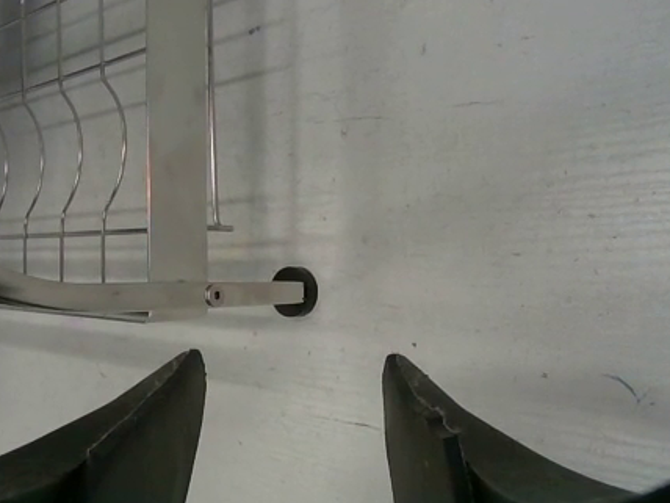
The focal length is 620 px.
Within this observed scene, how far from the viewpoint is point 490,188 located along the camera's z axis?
0.236m

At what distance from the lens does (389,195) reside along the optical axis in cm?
26.2

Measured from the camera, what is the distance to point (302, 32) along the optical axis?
0.291 meters

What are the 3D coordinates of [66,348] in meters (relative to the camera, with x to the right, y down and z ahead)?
(-0.183, 0.066, 0.407)

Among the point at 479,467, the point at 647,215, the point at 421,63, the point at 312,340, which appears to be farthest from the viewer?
the point at 312,340

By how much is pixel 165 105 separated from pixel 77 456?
180 millimetres

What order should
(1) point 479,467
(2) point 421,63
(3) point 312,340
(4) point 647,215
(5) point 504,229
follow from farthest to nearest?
1. (3) point 312,340
2. (2) point 421,63
3. (5) point 504,229
4. (4) point 647,215
5. (1) point 479,467

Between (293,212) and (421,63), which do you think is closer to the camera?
(421,63)

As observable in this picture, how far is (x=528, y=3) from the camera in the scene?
0.230m

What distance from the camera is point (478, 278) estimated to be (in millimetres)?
237

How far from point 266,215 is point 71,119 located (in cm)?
18.8

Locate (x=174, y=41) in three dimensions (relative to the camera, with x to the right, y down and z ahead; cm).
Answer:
(-6.2, -8.0, 24.0)

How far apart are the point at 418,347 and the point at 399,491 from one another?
137 mm

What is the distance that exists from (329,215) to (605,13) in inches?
5.15

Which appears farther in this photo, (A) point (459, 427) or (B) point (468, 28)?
(B) point (468, 28)

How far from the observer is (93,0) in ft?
1.285

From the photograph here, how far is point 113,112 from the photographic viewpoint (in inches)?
14.86

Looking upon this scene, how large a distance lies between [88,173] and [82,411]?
15.6 cm

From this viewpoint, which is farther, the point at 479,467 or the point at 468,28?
the point at 468,28

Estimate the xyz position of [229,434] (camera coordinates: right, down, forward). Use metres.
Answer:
(-0.056, 0.096, 0.315)

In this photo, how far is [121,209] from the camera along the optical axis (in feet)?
1.223

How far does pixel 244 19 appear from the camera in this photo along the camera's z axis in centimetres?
31.3

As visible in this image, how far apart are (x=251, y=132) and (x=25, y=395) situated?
0.282 m
